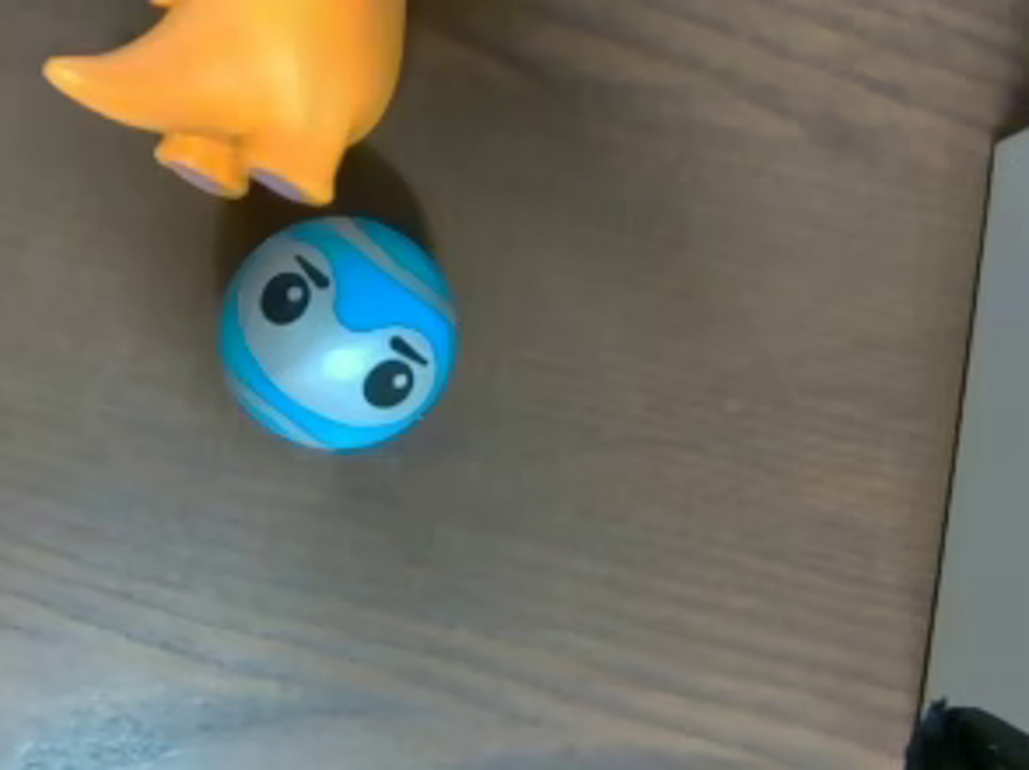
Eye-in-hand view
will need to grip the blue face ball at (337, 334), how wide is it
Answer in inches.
2.2 in
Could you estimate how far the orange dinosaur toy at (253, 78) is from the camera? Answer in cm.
26.8 cm
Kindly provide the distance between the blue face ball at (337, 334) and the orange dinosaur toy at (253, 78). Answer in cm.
6.4 cm
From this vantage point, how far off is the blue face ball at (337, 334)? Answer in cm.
25.9 cm
